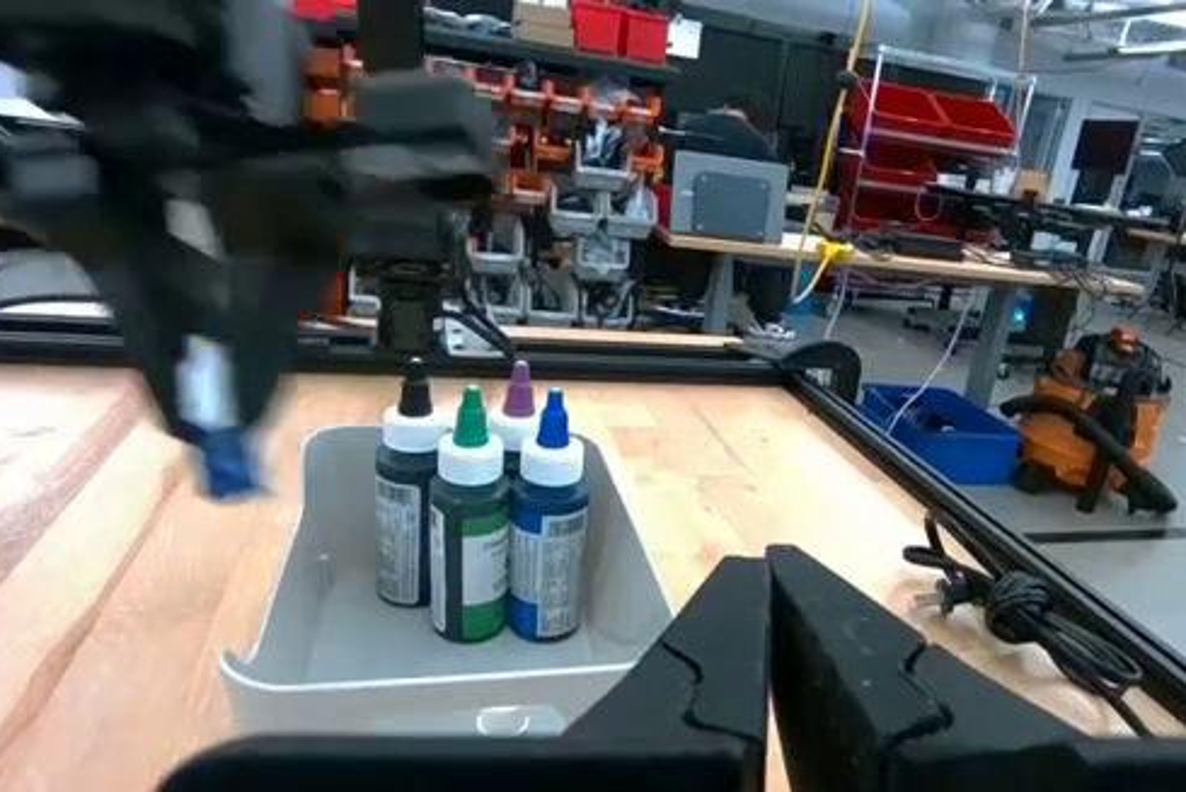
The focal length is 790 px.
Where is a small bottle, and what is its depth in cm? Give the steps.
Position in the image: (548, 488)
Edges: (511, 514), (586, 517)
Size in pixels = √((586 - 511)² + (517 - 514)²) = 75 px
True size ≈ 3.3 cm
Distance = focal length · true size / size in pixels = 790 · 3.3 / 75 = 34.8 cm
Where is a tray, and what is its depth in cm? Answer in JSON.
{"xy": [434, 693], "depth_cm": 22.6}
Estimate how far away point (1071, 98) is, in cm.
478.6
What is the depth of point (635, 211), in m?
2.212
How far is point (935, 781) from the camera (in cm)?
4.9
